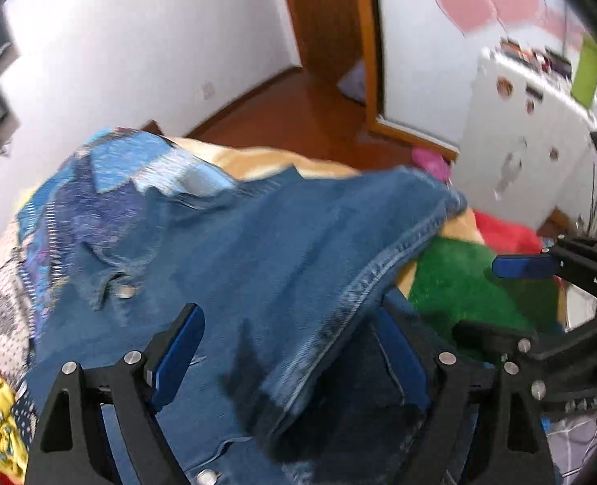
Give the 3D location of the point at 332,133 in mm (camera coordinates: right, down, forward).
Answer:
(182, -571, 1213)

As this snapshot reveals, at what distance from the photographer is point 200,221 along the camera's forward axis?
25.0cm

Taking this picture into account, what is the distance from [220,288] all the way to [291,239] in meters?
0.07

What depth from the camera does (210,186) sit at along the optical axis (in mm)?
306

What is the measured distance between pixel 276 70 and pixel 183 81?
32.93 inches

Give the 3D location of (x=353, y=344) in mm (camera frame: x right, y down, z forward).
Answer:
(37, 68, 154)

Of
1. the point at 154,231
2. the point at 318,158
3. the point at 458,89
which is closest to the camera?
the point at 154,231

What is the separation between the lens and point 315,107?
1.40 meters

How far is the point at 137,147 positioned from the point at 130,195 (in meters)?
0.18

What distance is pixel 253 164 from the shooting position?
0.32 meters

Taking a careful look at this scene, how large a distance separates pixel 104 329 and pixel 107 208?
0.914ft

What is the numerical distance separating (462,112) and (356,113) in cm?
68.5

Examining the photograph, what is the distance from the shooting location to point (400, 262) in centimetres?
17.5

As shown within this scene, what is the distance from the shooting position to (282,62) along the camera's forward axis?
5.401 ft

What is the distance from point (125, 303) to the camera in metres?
0.21

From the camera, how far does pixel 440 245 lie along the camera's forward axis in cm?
20.5

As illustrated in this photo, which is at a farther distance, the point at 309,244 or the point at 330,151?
the point at 330,151

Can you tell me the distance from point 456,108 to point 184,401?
115.3 cm

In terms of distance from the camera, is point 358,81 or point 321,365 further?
point 358,81

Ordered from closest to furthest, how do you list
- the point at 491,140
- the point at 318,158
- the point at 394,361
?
the point at 394,361
the point at 491,140
the point at 318,158

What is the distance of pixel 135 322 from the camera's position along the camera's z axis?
0.20 metres

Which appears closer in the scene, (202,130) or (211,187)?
(211,187)

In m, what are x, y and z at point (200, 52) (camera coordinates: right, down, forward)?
(-0.588, -1.164, 1.104)
